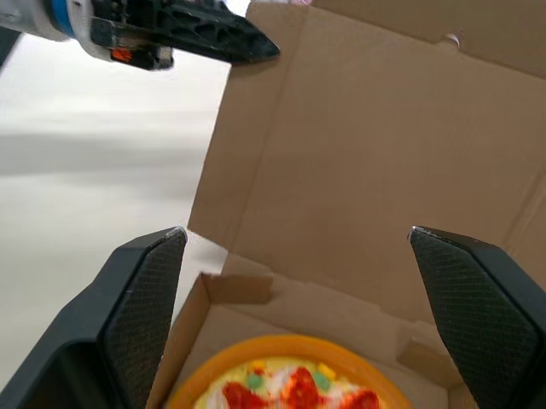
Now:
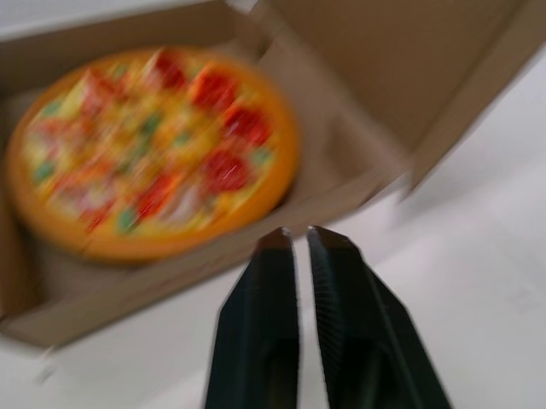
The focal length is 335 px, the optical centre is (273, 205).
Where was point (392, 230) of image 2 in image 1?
out of view
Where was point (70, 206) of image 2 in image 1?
out of view
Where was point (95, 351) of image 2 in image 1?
out of view
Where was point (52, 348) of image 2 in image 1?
out of view
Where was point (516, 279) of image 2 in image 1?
out of view
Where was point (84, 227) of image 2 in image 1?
out of view
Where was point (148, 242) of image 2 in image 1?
out of view
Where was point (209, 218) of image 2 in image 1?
out of view
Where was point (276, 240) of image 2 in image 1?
on the gripper
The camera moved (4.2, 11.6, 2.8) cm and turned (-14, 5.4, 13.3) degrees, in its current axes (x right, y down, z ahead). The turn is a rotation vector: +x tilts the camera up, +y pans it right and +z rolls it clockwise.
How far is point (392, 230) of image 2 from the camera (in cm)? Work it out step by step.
Match in image 1: out of view, so can't triangulate
Estimated depth ≈ 21.5 cm
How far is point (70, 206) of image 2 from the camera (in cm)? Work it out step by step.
Match in image 1: out of view, so can't triangulate
Estimated depth ≈ 17.4 cm
